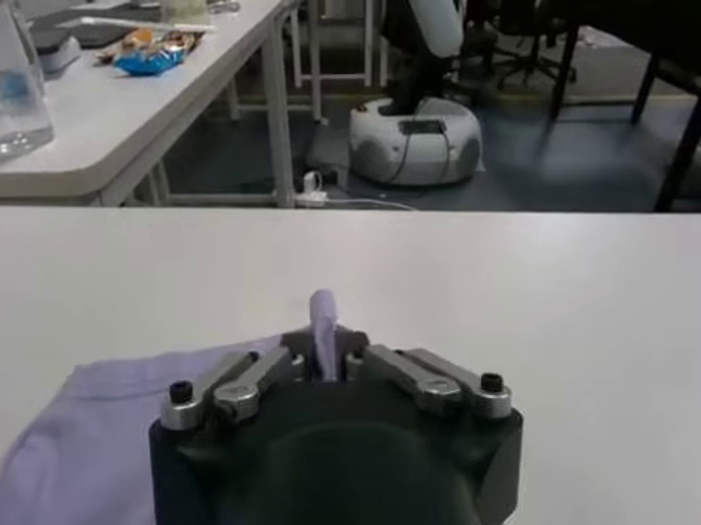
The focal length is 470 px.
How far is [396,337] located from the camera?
0.23 meters

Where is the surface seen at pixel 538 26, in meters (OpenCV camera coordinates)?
(1.211, -1.518, 3.074)

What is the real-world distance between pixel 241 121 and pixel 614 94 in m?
2.30

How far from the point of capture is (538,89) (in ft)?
10.55

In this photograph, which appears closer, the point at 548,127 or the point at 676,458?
the point at 676,458

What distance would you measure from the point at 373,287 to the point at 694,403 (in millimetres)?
150

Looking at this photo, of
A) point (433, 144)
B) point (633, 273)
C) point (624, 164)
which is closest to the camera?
point (633, 273)

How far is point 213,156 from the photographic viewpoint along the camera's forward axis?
2.39 metres

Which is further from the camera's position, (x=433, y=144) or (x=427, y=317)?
(x=433, y=144)

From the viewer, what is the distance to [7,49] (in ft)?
1.28

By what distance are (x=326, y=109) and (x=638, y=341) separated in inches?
113.74

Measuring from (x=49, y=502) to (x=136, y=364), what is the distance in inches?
2.54

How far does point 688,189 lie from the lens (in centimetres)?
200.4

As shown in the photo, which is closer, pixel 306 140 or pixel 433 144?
pixel 433 144

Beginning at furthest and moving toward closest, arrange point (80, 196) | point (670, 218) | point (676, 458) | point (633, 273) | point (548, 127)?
point (548, 127) → point (80, 196) → point (670, 218) → point (633, 273) → point (676, 458)

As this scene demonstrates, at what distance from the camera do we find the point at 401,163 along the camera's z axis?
1.90 metres

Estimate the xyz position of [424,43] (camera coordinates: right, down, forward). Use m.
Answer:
(0.290, -0.859, 1.869)

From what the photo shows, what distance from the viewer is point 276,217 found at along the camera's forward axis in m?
0.32

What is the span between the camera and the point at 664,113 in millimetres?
2788

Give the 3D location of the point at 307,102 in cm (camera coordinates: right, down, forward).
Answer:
(-27.9, -103.7, 306.3)

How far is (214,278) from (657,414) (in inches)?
8.66

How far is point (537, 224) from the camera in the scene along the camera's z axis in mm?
311

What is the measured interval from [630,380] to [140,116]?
497 mm
